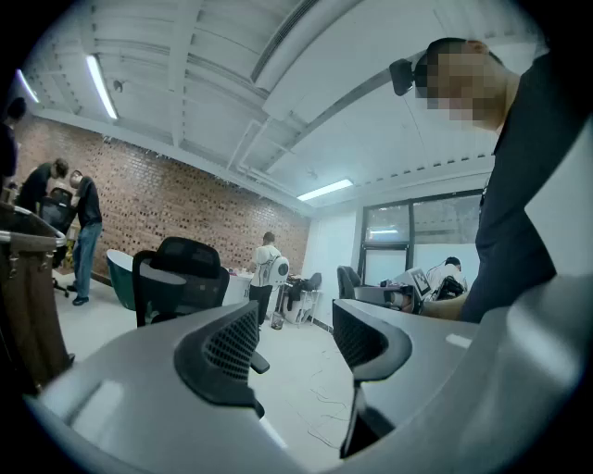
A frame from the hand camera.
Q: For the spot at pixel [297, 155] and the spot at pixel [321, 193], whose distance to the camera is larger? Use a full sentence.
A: Out of the spot at pixel [297, 155] and the spot at pixel [321, 193], the one further from the camera is the spot at pixel [321, 193].
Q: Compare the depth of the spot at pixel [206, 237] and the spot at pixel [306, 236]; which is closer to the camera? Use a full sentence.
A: Measured from the camera, the closer of the spot at pixel [206, 237] and the spot at pixel [306, 236] is the spot at pixel [206, 237].
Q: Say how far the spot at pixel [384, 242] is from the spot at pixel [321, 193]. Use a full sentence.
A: The direct distance between the spot at pixel [384, 242] and the spot at pixel [321, 193] works out to 1.45 meters.
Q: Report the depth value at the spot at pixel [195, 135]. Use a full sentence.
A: Along the camera's viewing axis, the spot at pixel [195, 135] is 1.76 meters out.
